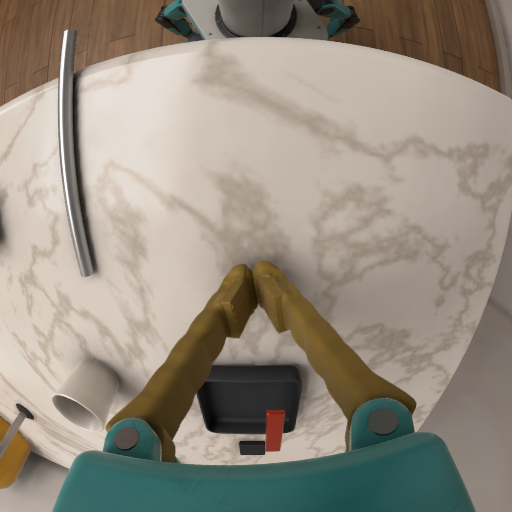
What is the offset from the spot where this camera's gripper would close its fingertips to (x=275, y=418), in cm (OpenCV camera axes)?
(1.6, 11.3, 0.8)

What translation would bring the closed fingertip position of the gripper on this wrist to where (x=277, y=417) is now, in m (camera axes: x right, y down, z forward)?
(0.018, 0.112, 0.008)

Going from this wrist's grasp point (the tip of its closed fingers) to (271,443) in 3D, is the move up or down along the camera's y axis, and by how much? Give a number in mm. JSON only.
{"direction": "down", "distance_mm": 156}

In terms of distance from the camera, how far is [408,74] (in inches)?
5.26

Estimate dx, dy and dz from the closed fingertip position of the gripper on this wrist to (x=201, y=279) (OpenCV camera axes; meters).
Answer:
(-0.040, -0.001, 0.017)

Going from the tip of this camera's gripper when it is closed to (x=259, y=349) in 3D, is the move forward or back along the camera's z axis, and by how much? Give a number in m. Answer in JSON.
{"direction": "forward", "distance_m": 0.042}

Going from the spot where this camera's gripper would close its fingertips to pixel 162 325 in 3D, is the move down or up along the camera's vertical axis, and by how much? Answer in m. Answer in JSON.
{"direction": "down", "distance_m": 0.041}

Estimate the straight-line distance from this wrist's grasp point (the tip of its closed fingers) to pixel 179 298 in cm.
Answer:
6.6

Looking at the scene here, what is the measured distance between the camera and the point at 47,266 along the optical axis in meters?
0.19

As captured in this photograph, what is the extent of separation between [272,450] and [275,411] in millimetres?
70

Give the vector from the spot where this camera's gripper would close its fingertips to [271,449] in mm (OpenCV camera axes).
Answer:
(15, 169, 31)

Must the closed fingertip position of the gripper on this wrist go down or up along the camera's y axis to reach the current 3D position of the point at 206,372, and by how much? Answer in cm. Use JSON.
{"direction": "down", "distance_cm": 3.6}

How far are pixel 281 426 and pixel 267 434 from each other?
0.02 m

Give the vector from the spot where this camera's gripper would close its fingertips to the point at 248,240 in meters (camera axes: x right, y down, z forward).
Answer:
(-0.005, -0.029, 0.005)

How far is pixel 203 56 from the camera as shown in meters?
0.13

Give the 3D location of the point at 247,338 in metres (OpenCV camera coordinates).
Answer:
(-0.007, 0.069, 0.213)

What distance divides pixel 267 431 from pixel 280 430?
0.037 feet

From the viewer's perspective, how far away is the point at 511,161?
0.15 m

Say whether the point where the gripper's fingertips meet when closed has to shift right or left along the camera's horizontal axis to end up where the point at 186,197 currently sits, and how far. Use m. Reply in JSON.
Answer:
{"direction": "left", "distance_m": 0.046}

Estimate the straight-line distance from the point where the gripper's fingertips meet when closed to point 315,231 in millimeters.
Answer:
55
